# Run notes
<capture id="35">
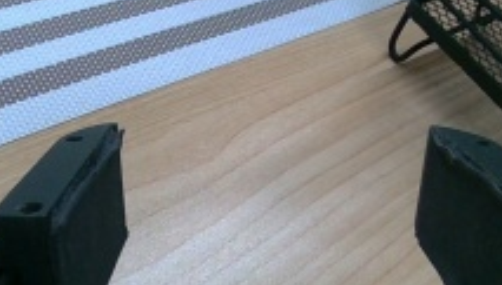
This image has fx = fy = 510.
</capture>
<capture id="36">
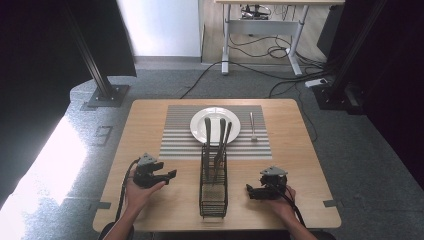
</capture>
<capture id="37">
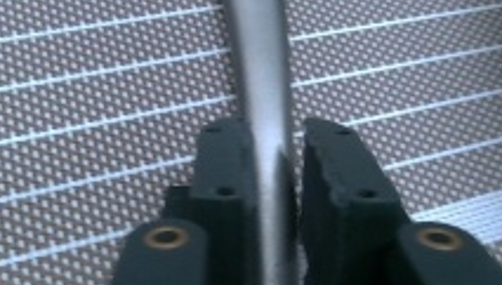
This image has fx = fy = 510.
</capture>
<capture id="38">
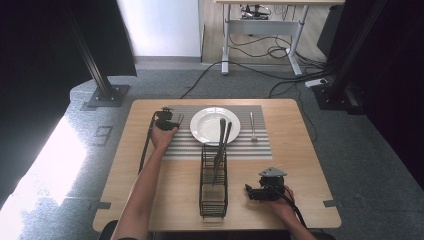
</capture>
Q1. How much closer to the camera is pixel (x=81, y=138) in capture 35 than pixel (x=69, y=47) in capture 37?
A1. 0.022 meters

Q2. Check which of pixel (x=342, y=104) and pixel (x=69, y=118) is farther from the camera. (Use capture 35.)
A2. pixel (x=342, y=104)

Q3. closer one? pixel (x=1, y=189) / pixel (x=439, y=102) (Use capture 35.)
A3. pixel (x=1, y=189)

